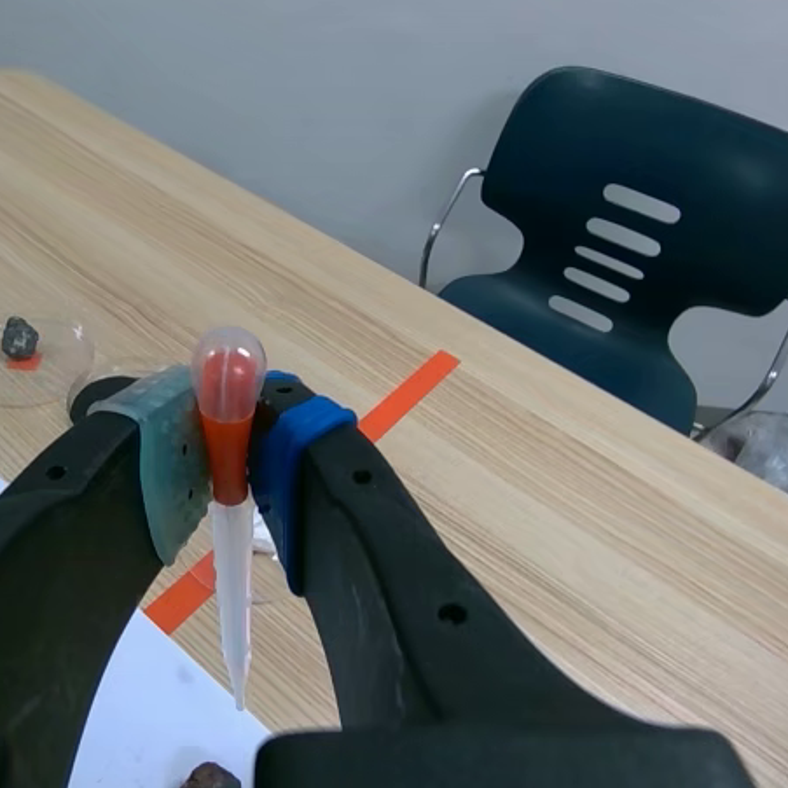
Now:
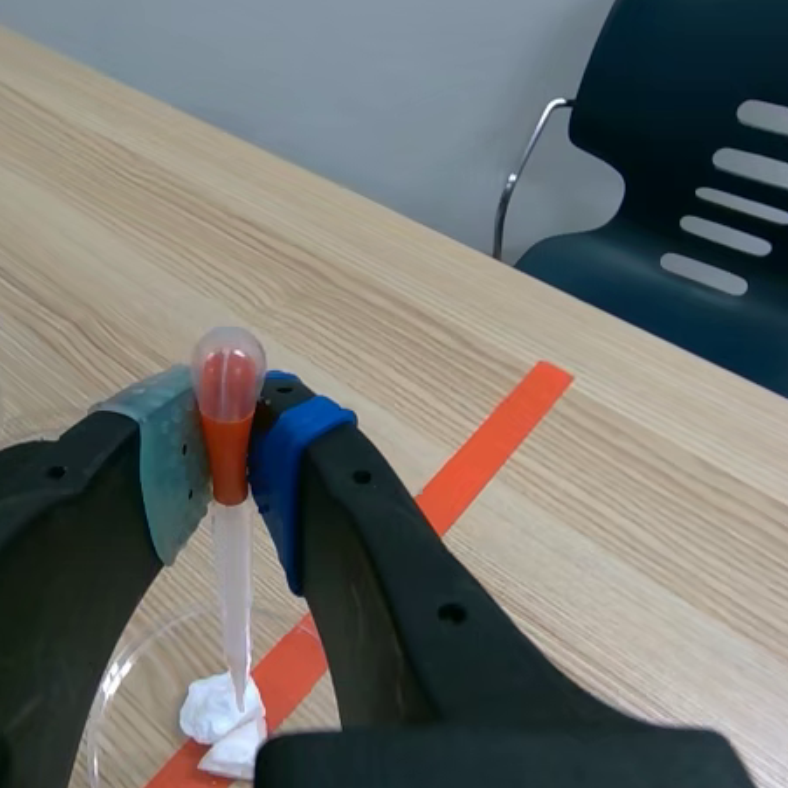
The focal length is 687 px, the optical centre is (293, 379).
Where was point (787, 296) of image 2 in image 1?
[640, 334]
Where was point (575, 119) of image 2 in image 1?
[486, 186]
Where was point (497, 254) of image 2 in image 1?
[422, 284]
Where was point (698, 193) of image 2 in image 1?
[576, 250]
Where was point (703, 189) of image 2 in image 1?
[580, 247]
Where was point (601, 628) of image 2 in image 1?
[463, 495]
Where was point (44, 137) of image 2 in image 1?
[92, 172]
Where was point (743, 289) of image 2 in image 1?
[609, 327]
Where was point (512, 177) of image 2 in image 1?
[436, 226]
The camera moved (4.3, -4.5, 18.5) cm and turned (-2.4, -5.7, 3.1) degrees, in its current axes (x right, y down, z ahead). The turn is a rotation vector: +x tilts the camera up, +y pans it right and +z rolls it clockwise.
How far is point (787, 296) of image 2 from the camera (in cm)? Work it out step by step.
In image 1: (640, 334)
Lens distortion: too large to triangulate
Estimated depth ≈ 83.5 cm
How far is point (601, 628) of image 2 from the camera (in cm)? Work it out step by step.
In image 1: (463, 495)
Lens distortion: small
Corrected for the turn = (463, 495) rotated by (2.4, 5.7, -3.1) degrees = (542, 457)
Parallax in y = 457 - 628 = -171 px
Pixels from centre = 457 - 379 = 78 px
Depth = (focal length * move down - pixels from centre * move ahead) / parallax = (687 * (-4.5) - 78 * 18.5) / (-171) = (-3091.5 - 1443) / (-171) = -4534.5 / (-171) = 26.5 cm
